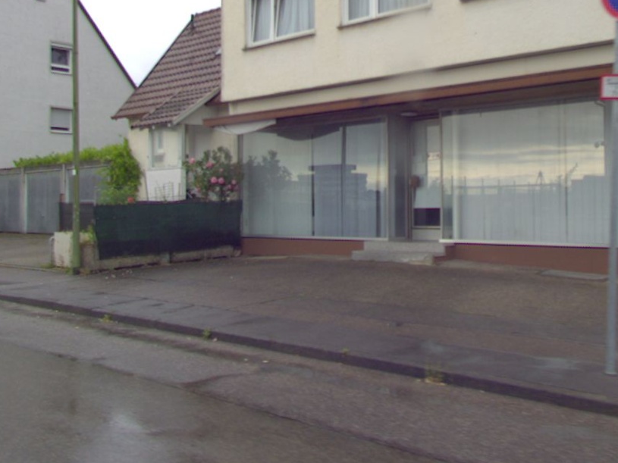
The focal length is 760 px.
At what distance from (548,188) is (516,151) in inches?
32.8

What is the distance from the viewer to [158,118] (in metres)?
20.6

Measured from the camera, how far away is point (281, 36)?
626 inches

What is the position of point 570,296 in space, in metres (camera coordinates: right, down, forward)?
(3.36, 0.81, 9.62)

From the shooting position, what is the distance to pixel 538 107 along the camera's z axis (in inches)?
476

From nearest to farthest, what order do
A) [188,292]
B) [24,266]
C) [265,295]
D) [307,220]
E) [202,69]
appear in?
[265,295] < [188,292] < [307,220] < [24,266] < [202,69]

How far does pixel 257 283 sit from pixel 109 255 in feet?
13.2

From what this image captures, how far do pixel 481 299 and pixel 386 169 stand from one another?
4978mm

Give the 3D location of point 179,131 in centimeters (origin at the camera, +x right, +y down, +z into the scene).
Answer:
(-370, -282, 2184)

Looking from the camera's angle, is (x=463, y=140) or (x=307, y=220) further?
(x=307, y=220)

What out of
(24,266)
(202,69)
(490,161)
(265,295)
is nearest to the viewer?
(265,295)

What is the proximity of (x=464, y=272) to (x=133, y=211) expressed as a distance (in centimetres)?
665

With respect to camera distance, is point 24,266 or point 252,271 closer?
point 252,271

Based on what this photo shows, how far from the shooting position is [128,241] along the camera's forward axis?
14.8 m

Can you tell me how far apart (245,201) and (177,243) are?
83.5 inches

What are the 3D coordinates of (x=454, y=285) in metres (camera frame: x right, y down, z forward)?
(2.08, 0.74, 10.77)

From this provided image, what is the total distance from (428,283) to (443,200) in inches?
100

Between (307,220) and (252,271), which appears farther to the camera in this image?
(307,220)

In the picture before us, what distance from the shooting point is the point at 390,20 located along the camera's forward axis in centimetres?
1344

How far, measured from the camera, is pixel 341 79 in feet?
47.0

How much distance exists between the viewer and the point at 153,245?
1525cm

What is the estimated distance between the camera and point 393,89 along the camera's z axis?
13699mm

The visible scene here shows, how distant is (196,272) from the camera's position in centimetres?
1394
